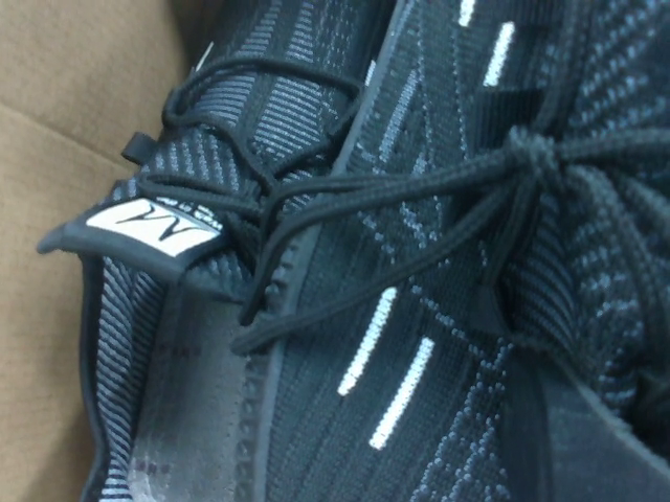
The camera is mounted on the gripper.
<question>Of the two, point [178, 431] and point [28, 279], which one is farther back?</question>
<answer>Point [178, 431].</answer>
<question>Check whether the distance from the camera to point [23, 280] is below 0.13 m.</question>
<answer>No.</answer>
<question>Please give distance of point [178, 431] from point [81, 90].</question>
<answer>0.131 m.</answer>
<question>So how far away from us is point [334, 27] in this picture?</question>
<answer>0.239 m.</answer>
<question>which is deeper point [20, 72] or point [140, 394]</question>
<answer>Point [140, 394].</answer>
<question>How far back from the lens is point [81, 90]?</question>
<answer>0.218 m.</answer>
